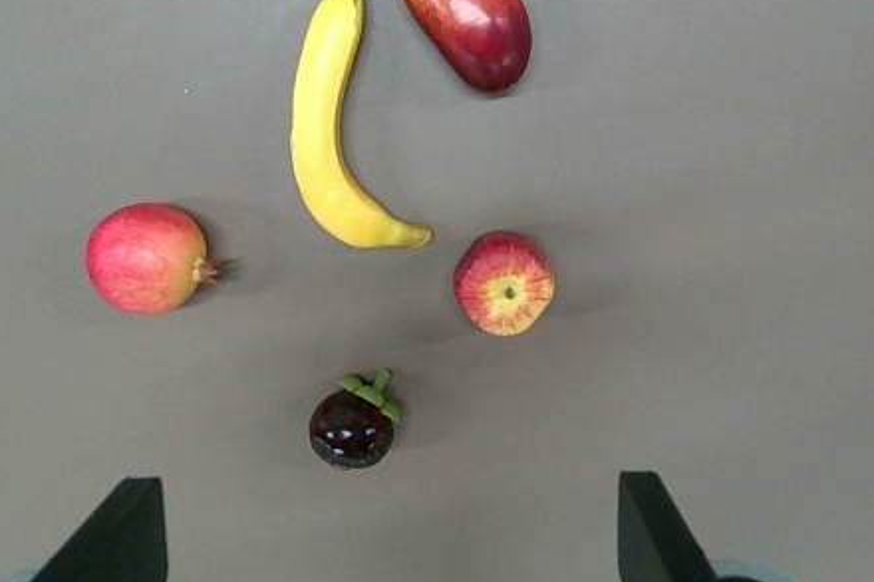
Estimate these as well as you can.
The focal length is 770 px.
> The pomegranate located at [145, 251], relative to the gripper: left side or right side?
Left
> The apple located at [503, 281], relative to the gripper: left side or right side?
Right
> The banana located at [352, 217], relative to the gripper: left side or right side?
Left
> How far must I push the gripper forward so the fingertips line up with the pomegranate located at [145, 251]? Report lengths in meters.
Around 0.343m
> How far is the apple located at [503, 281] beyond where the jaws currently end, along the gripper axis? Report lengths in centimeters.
Around 34.9cm
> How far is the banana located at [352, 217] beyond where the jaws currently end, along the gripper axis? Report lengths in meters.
Around 0.377m
